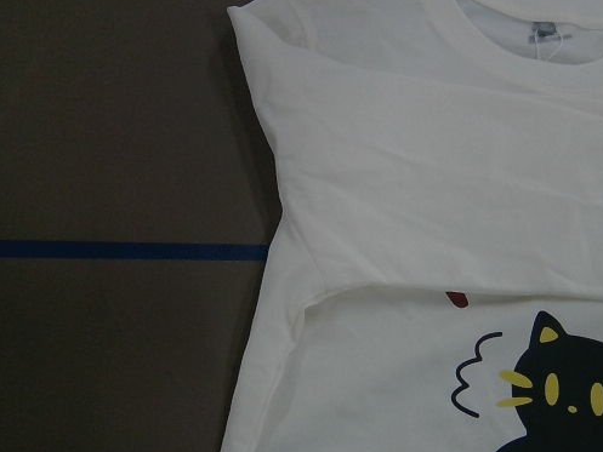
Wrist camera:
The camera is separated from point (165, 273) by 32.6 cm.
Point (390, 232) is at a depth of 34.0 cm.
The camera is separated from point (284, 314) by 31.7 cm.
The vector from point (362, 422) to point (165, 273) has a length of 13.9 cm.
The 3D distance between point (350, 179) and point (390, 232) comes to 4.0 cm.
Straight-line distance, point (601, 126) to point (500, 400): 21.0 cm.
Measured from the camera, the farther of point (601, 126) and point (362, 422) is point (601, 126).
